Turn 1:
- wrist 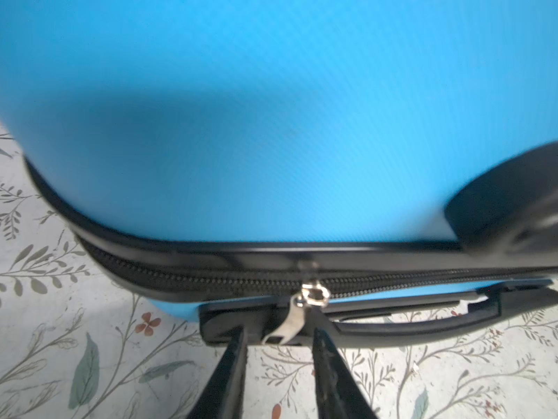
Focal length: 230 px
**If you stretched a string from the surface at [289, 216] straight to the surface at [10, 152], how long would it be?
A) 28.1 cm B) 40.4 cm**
A

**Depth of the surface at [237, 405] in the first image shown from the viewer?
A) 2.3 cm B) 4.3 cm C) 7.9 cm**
C

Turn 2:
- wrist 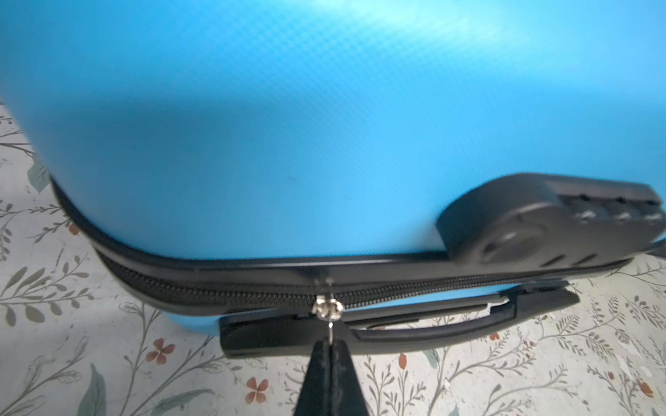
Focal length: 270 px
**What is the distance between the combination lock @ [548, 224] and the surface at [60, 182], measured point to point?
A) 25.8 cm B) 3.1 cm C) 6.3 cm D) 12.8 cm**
D

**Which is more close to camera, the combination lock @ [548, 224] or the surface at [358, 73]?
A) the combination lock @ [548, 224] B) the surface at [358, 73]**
B

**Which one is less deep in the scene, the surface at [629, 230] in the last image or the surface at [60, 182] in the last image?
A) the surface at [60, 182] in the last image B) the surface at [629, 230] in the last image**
A

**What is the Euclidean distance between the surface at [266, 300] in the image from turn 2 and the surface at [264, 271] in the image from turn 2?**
1.7 cm

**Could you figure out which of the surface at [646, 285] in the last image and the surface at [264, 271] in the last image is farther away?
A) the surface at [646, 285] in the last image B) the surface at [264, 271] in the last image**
A

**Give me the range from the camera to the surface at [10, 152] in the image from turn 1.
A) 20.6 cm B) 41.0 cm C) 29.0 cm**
A

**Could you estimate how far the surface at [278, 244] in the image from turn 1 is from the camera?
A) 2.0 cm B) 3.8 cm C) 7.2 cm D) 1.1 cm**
C

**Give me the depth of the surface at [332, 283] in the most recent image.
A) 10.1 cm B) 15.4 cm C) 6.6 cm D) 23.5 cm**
A

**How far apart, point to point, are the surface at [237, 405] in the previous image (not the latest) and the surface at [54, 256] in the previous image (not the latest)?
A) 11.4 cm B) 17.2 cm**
B

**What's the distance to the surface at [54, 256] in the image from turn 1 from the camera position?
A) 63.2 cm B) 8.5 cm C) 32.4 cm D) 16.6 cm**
D

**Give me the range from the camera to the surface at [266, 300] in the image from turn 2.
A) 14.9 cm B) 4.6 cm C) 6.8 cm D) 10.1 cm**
D

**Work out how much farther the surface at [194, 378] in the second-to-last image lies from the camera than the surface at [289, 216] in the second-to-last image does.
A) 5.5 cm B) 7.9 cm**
B

